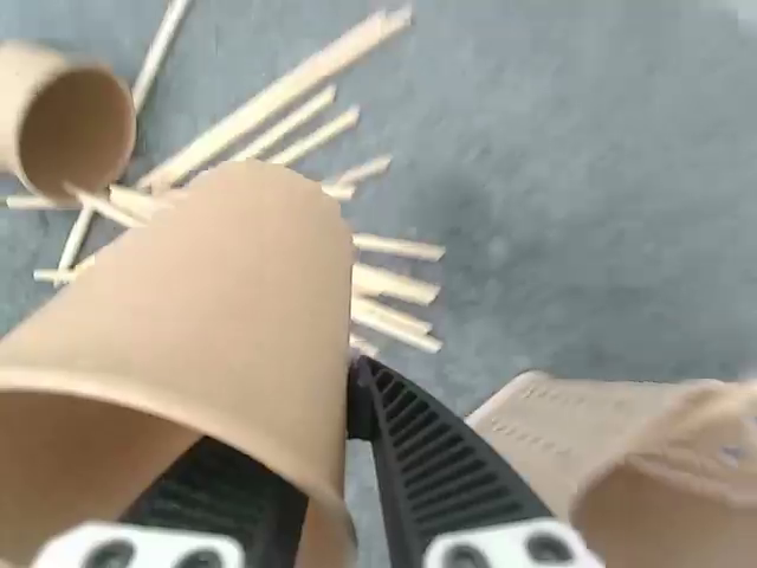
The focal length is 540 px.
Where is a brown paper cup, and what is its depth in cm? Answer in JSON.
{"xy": [66, 113], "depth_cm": 32.0}
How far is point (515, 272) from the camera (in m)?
0.339
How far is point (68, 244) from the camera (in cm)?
32.5
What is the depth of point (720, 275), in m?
0.346
